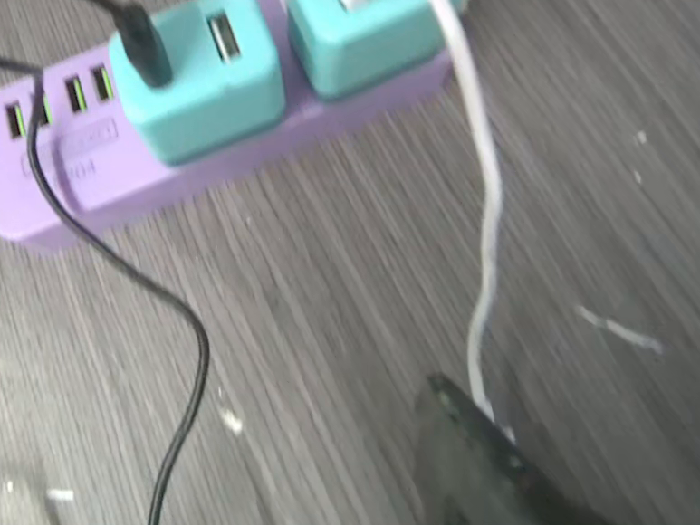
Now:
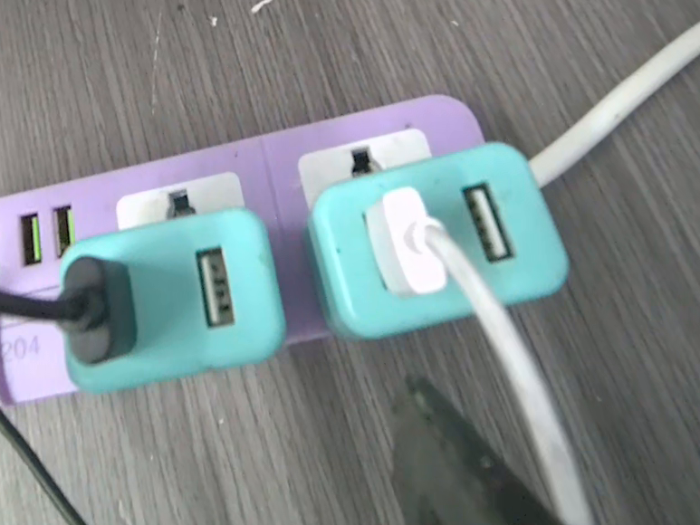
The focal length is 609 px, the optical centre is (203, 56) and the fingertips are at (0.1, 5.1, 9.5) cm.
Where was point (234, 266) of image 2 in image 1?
[236, 21]
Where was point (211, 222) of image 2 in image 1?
out of view
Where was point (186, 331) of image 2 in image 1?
[208, 67]
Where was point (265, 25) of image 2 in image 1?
out of view
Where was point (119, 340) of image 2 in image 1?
[162, 76]
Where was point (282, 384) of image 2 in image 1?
[294, 184]
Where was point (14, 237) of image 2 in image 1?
[61, 96]
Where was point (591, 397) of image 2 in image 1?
[537, 143]
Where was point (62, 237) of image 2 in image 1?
[101, 90]
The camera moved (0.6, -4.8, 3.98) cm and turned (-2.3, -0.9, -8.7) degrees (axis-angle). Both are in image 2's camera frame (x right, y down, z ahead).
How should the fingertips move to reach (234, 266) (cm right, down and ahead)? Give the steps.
In image 1: (236, 21)
Lens distortion: small
Without the rotation = (236, 21) rotated by (2.3, 0.9, 8.7) degrees = (252, 3)
Disparity in y = 3 - 266 = -263 px
Pixels from centre = 3 - 56 = -53 px
Depth = (focal length · move down - pixels from centre · move ahead) / disparity = (609 · (-4.8) - (-53) · 3.98) / (-263) = (-2923.2 - (-210.94)) / (-263) = -2712.26 / (-263) = 10.3 cm
Right of the camera ≈ 0.5 cm
Down from the camera ≈ 3.3 cm
Offset = (right, down, depth) - fingertips = (0.5, 3.3, 10.3) - (0.1, 5.1, 9.5) = (0.4, -1.8, 0.8) cm
Between the fingers? maybe
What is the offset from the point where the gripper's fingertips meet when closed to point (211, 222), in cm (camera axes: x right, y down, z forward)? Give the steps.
In image 1: out of view, so can't triangulate
Depth ≈ 11.3 cm
Right of the camera ≈ 0.1 cm
Down from the camera ≈ 2.9 cm
Offset = (right, down, depth) - fingertips = (0.1, 2.9, 11.3) - (0.1, 5.1, 9.5) = (0.0, -2.2, 1.8) cm
Between the fingers? no
